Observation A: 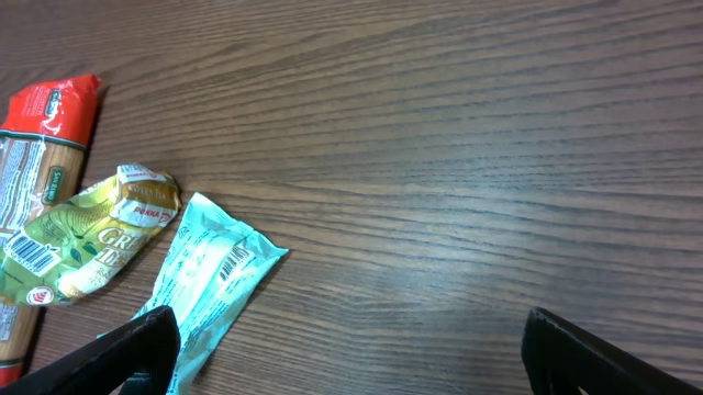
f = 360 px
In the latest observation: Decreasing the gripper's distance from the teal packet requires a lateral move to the left.
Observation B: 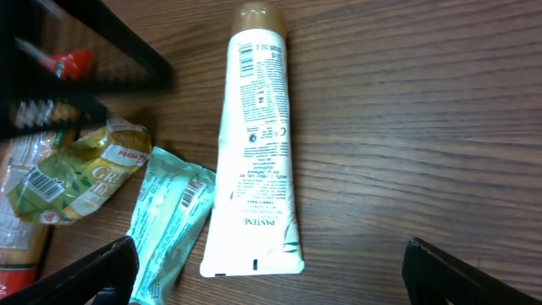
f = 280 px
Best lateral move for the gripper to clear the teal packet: right.
